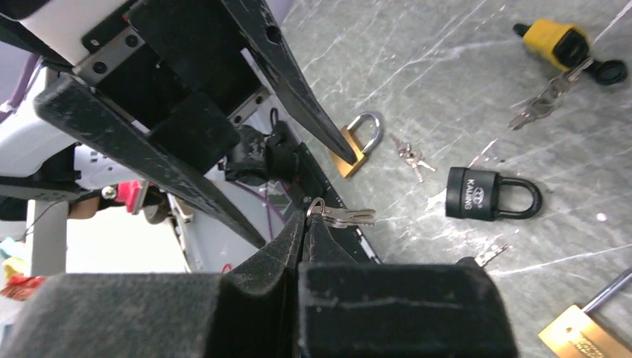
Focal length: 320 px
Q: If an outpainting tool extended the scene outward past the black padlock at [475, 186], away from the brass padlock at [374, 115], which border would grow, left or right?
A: right
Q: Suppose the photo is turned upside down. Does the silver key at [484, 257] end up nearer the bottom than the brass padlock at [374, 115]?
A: no
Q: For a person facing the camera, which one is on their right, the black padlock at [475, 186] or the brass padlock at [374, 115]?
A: the brass padlock
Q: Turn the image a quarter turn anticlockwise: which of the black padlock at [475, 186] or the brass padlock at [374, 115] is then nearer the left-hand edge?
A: the brass padlock
